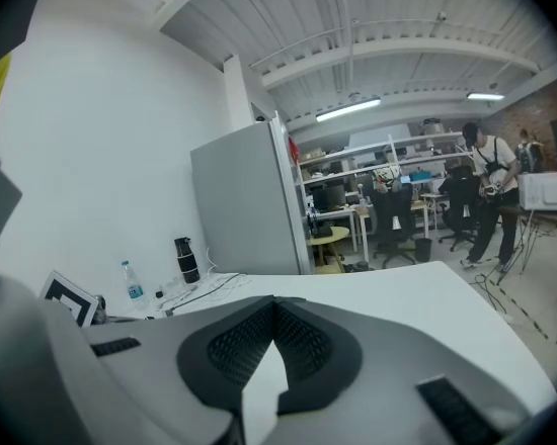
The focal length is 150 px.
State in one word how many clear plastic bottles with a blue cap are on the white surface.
One
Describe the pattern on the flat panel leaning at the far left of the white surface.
It has a black square design on a white background.
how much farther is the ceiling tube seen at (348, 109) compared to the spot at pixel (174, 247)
Around 139 centimetres, I think.
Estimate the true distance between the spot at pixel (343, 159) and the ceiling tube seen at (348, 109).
It's about 114 centimetres.
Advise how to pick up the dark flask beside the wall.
Grip it around its body and keep it upright.
